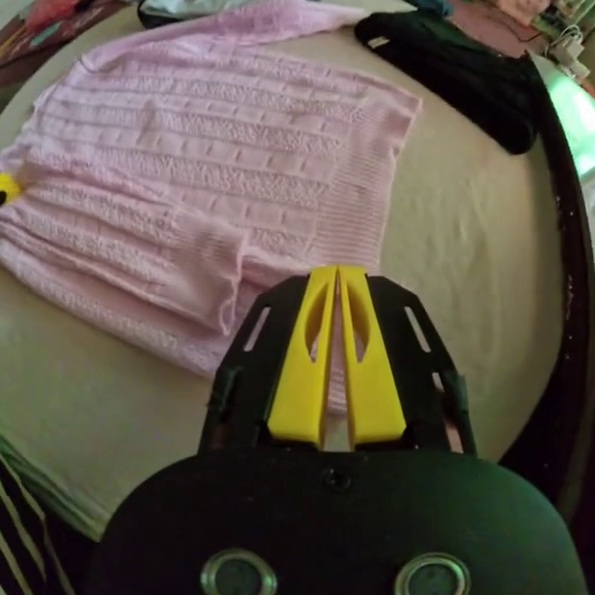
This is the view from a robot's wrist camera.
* **the spot at <292, 260> range from camera:** 194 mm
* **distance camera to the spot at <223, 289>:** 190 mm
* **estimated depth of the spot at <423, 154>:** 219 mm
* **the spot at <347, 234> distance to camera:** 199 mm
* **camera depth of the spot at <299, 126>:** 217 mm
* **range to the spot at <479, 294>:** 195 mm
* **the spot at <246, 276> depth from viewpoint:** 193 mm
